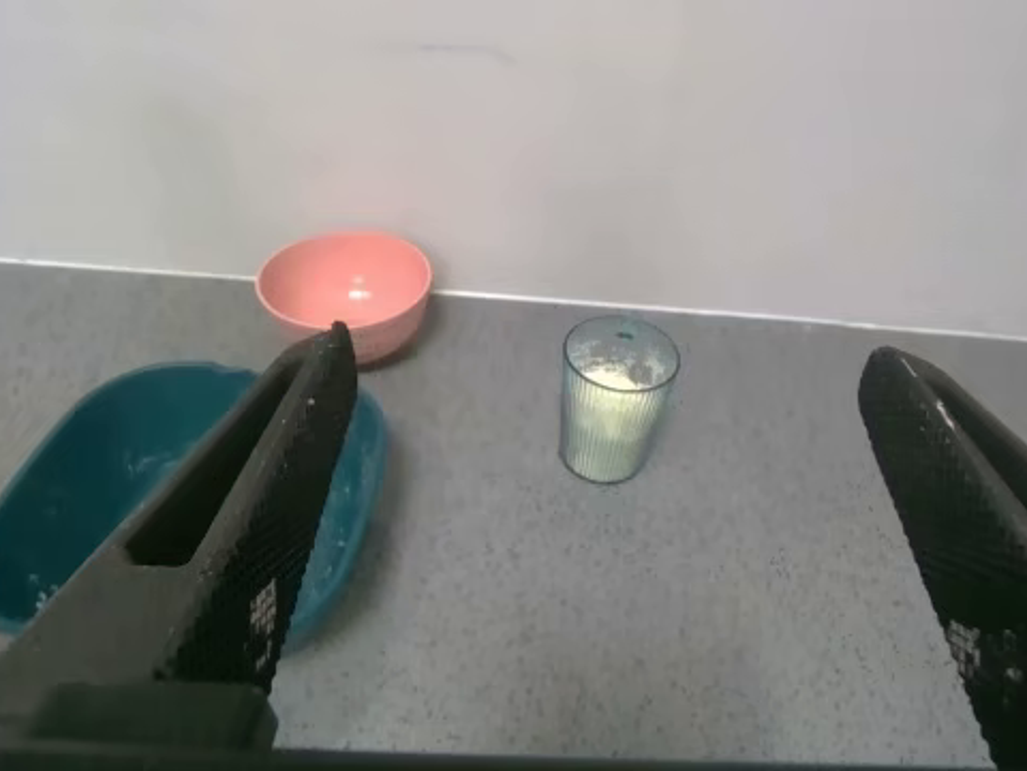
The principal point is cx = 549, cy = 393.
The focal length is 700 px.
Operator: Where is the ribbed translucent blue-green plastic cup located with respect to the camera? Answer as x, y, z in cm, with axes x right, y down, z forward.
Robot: (5.2, -3.2, 51.9)
